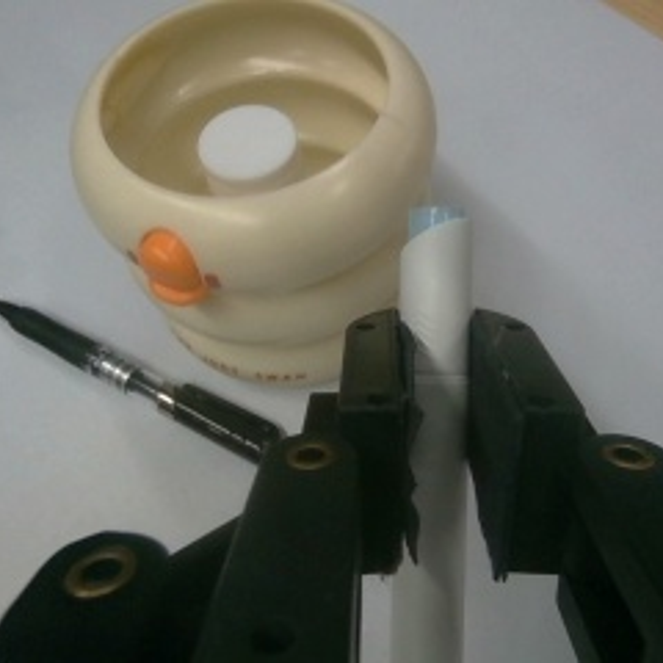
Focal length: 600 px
Suppose the picture is rotated 270 degrees clockwise. Is the white tube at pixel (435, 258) then in the bottom or top half?
A. bottom
B. top

B

If a cursor that belongs on the white tube sat on the orange knob instead, which way would it be off, right or left?
A. right
B. left

B

Towing the orange knob and the white tube away from the lens together, is the white tube the trailing one?
A. yes
B. no

A

Comparing closeness to the camera, which of these claims is accurate: the orange knob is nearer or the white tube is nearer?
A. the orange knob is nearer
B. the white tube is nearer

B

